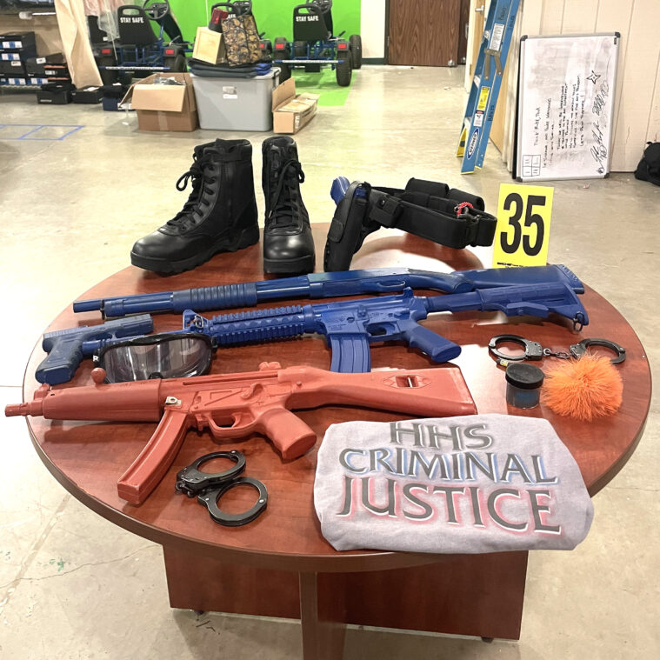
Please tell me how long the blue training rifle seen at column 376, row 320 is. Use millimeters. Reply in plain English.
The actual length of the blue training rifle seen at column 376, row 320 is close to 850 millimeters.

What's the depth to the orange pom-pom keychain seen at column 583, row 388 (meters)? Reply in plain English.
The z-distance from the camera to the orange pom-pom keychain seen at column 583, row 388 is 1.597 meters.

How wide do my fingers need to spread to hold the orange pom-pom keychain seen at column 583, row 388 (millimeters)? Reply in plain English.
The orange pom-pom keychain seen at column 583, row 388 has a width of 120 millimeters.

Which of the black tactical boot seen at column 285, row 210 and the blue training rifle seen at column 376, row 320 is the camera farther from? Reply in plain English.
Checking the black tactical boot seen at column 285, row 210 against the blue training rifle seen at column 376, row 320, the farther from the camera turns out to be the black tactical boot.

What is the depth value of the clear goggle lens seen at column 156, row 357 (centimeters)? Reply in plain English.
The z-distance from the camera to the clear goggle lens seen at column 156, row 357 is 166.3 centimeters.

